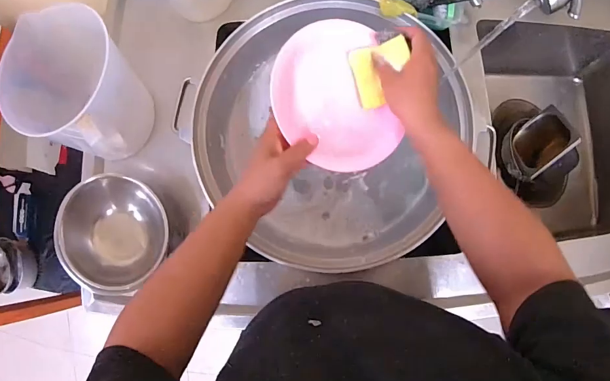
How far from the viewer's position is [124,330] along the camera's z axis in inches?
14.77

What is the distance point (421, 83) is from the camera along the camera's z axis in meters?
0.47

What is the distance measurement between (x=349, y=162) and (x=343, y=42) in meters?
0.17

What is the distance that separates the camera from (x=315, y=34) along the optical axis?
515mm

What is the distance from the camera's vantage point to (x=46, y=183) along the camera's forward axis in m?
1.51

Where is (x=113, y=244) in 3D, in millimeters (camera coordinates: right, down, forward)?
(-351, 107, 680)

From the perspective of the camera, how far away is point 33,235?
4.637 feet

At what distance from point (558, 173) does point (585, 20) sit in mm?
376

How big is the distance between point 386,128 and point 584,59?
0.83 m

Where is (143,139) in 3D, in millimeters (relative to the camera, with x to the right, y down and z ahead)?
(-297, -87, 695)

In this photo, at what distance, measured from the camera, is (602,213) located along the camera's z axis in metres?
0.89

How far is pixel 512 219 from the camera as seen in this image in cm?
39.5

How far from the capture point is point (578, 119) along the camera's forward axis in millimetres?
961

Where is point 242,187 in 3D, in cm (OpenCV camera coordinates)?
(-7.0, -0.3, 45.2)

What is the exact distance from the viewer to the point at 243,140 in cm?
82.1
